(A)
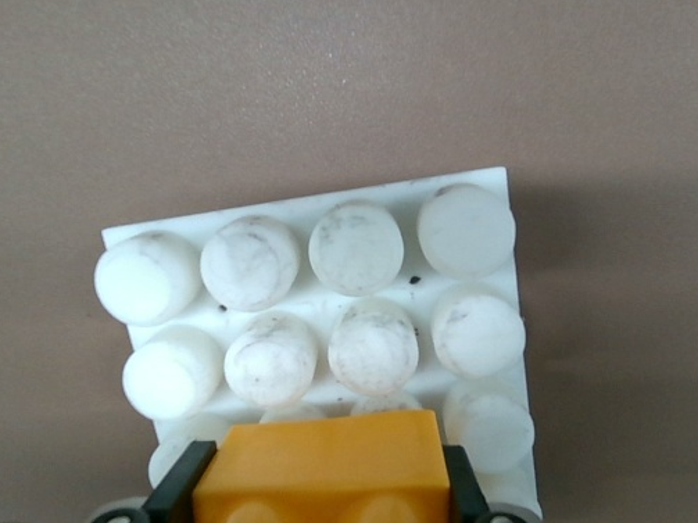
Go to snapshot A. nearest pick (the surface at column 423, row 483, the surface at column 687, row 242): The surface at column 423, row 483
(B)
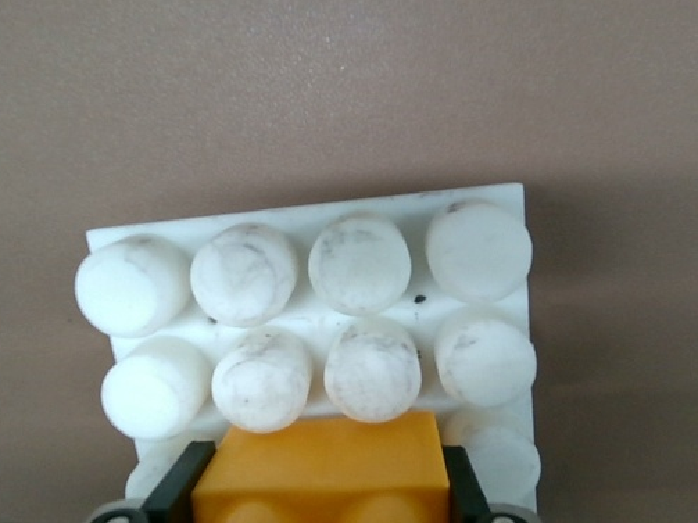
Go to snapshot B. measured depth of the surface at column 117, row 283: 5.4 inches
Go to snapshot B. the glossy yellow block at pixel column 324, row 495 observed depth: 4.6 inches
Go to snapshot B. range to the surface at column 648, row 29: 5.6 inches
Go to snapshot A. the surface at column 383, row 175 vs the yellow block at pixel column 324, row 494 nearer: The yellow block at pixel column 324, row 494
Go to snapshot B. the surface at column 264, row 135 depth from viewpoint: 6.0 inches
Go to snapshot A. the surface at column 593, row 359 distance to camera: 7.0 inches
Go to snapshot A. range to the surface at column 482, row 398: 6.4 inches
